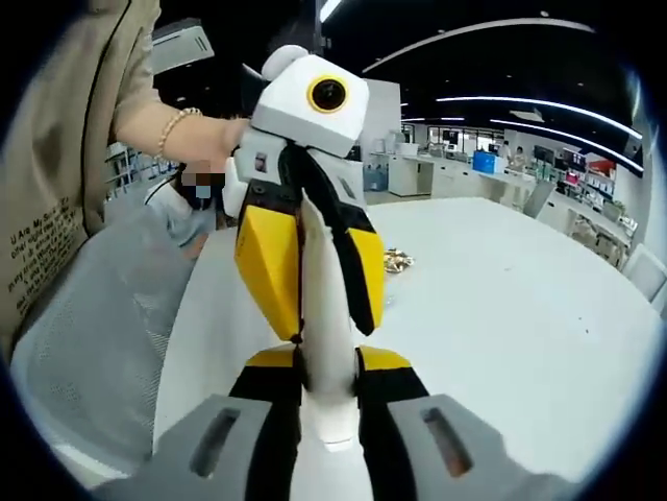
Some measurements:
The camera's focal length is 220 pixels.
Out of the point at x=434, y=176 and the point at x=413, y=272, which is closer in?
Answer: The point at x=413, y=272
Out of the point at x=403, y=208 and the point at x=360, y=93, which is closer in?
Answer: The point at x=360, y=93
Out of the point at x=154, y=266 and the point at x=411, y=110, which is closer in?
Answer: The point at x=154, y=266
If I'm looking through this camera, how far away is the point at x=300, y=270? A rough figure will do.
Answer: About 9 cm
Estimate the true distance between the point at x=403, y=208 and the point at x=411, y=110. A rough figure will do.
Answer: About 565 cm
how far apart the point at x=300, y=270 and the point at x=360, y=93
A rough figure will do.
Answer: About 12 cm
